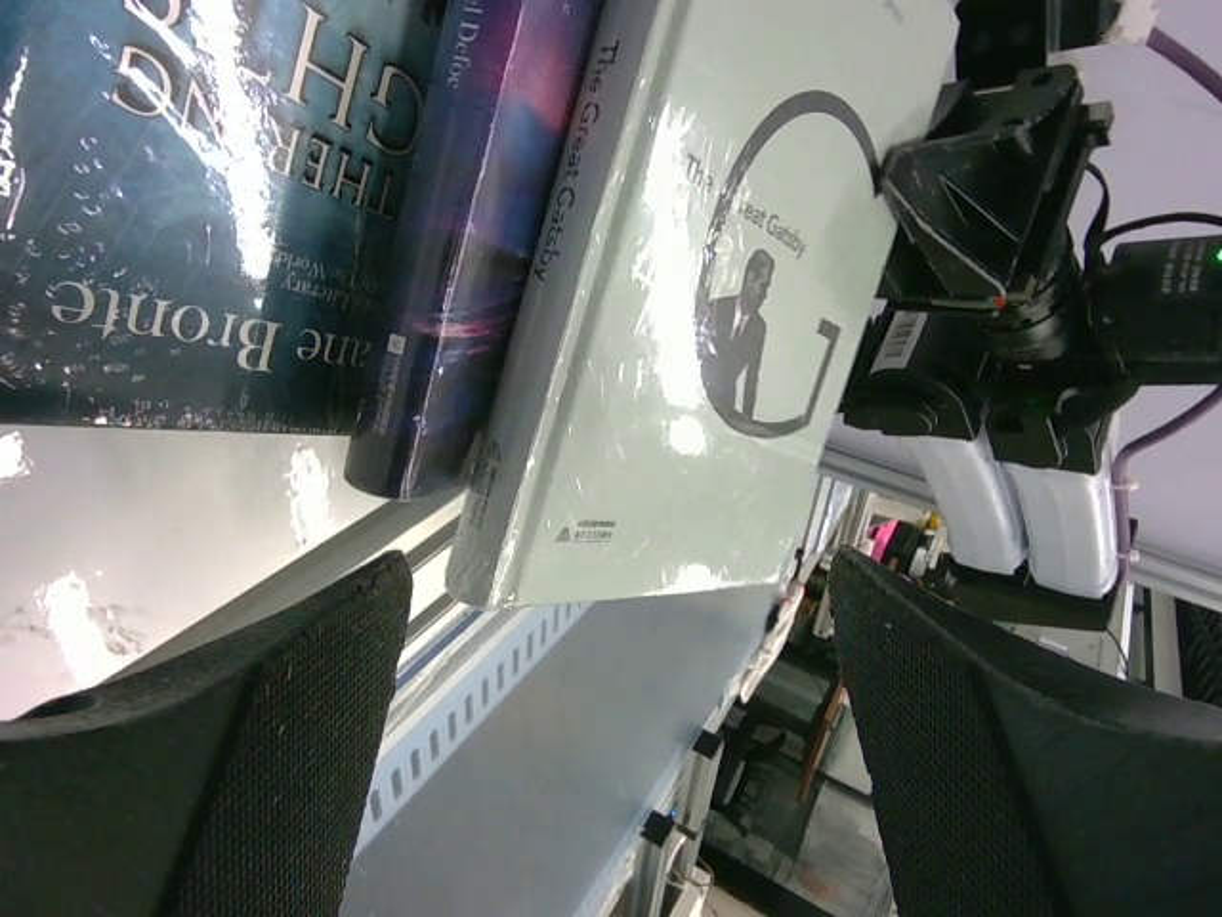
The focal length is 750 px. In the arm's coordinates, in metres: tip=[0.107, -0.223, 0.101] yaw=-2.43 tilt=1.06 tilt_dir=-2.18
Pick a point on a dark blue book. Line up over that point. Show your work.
Dark blue book: at (510, 58)
Where the gripper would land: (427, 479)
Error right in the image: about 0.043 m
Error up in the image: about 0.079 m
Image right, in the arm's axes = (cos(yaw), sin(yaw)) = (cos(-2.43), sin(-2.43)) = (-0.757, -0.653)
Image up, in the arm's axes = (-sin(yaw), cos(yaw)) = (0.653, -0.757)
Move = error right * image right + error up * image up = 0.043 * (-0.757, -0.653) + 0.079 * (0.653, -0.757) = (0.019, -0.088) m
Target = tip + move = (0.107, -0.223) + (0.019, -0.088) = (0.126, -0.311) m
Distance to move = sqrt(0.019^2 + (-0.088)^2) = 0.090 m
Lined up already (within 0.02 m)? 0.090 >= 0.02, so no
